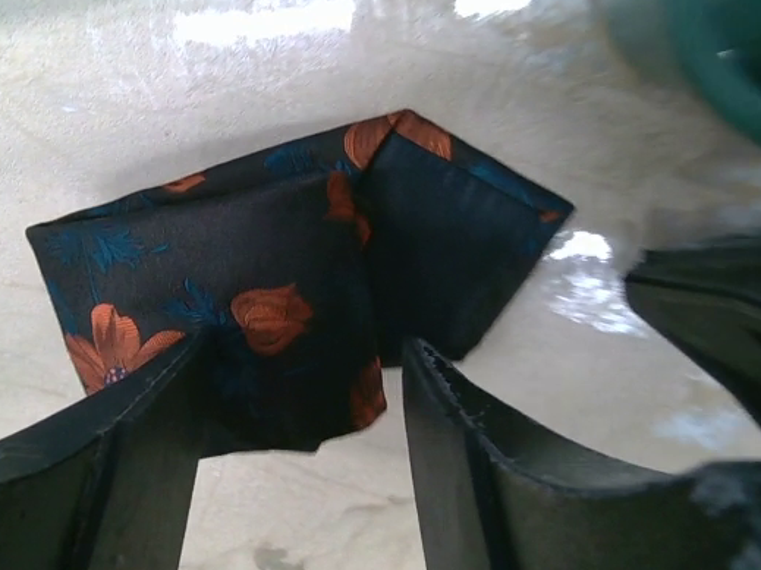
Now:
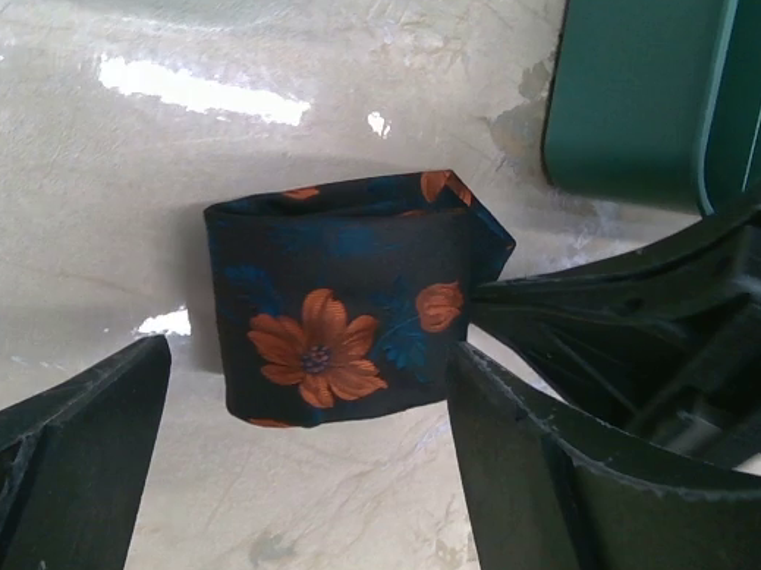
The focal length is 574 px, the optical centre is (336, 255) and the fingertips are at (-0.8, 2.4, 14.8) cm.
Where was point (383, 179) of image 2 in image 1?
[288, 146]
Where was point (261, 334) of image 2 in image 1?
[73, 355]
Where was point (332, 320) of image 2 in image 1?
[123, 339]
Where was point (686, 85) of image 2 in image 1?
out of view
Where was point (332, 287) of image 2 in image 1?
[111, 302]
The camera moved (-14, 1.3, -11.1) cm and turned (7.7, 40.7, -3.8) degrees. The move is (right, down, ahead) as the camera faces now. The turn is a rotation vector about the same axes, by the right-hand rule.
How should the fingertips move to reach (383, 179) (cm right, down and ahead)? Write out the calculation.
Match in image 1: (288, 146)
Lens distortion: small
Without the rotation = (288, 146) rotated by (-7.7, -40.7, 3.8) degrees = (-231, 179)
Disparity in x = -231 - 383 = -614 px
Pixels from centre = -231 - 336 = -567 px
Depth = (focal length × move right - pixels from centre × move ahead) / disparity = (574 × (-14) - (-567) × (-11.1)) / (-614) = (-8036 - 6293.7) / (-614) = -14329.7 / (-614) = 23.3 cm
Right of the camera = (x - centre x) × depth / focal length = (383 - 336) × 23.3 / 574 = 1.9 cm
Down from the camera = (y - centre y) × depth / focal length = (179 - 255) × 23.3 / 574 = -3.1 cm
Offset = (right, down, depth) - fingertips = (1.9, -3.1, 23.3) - (-0.8, 2.4, 14.8) = (2.7, -5.5, 8.5) cm
Between the fingers? no
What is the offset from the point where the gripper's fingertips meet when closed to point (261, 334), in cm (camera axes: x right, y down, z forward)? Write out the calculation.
Match in image 1: (73, 355)
Lens distortion: small
Without the rotation = (73, 355) rotated by (-7.7, -40.7, 3.8) degrees = (-1006, 555)
Disparity in x = -1006 - 261 = -1267 px
Pixels from centre = -1006 - 336 = -1342 px
Depth = (focal length × move right - pixels from centre × move ahead) / disparity = (574 × (-14) - (-1342) × (-11.1)) / (-1267) = (-8036 - 14896.2) / (-1267) = -22932.2 / (-1267) = 18.1 cm
Right of the camera = (x - centre x) × depth / focal length = (261 - 336) × 18.1 / 574 = -2.4 cm
Down from the camera = (y - centre y) × depth / focal length = (334 - 255) × 18.1 / 574 = 2.5 cm
Offset = (right, down, depth) - fingertips = (-2.4, 2.5, 18.1) - (-0.8, 2.4, 14.8) = (-1.6, 0.1, 3.3) cm
Between the fingers? no
